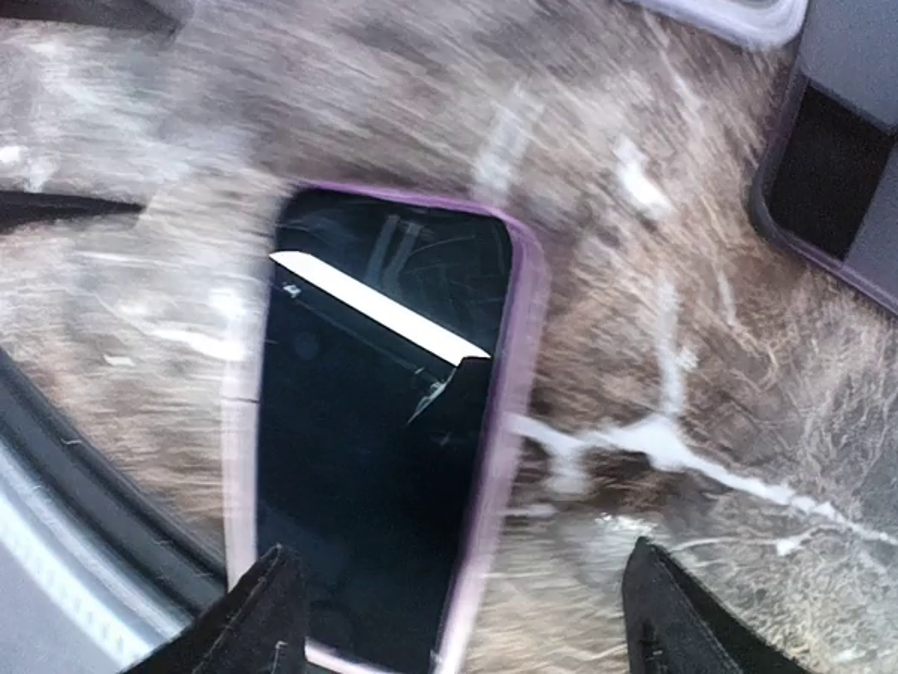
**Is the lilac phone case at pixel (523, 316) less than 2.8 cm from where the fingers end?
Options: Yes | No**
No

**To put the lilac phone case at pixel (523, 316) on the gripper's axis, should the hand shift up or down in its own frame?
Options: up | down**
up

